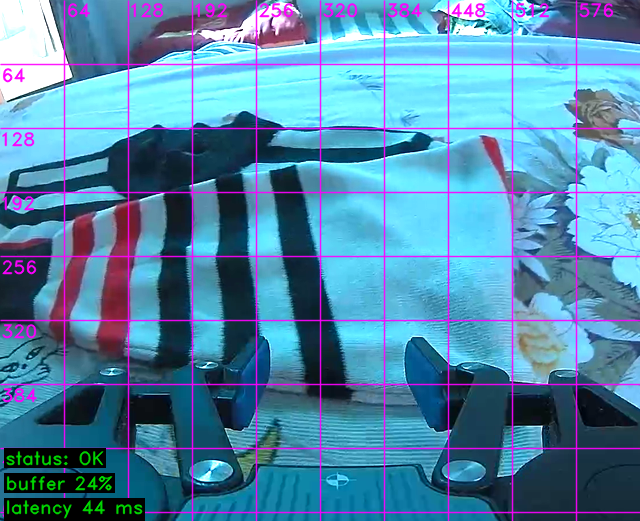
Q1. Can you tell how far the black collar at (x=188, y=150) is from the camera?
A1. 34.6 centimetres

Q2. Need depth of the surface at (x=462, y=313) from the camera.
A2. 19.8 centimetres

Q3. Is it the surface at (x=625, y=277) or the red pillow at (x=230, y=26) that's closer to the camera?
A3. The surface at (x=625, y=277)

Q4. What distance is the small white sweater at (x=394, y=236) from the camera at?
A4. 23.6 centimetres

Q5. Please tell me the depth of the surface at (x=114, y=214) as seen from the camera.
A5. 28.1 centimetres

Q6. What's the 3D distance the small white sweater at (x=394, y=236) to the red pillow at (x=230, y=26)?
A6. 150.2 centimetres

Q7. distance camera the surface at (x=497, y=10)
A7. 94.1 centimetres

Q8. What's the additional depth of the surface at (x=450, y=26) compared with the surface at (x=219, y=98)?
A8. 81.7 centimetres

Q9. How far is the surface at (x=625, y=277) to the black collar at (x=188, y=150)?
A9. 33.9 centimetres

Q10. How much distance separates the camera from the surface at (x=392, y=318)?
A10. 20.4 centimetres

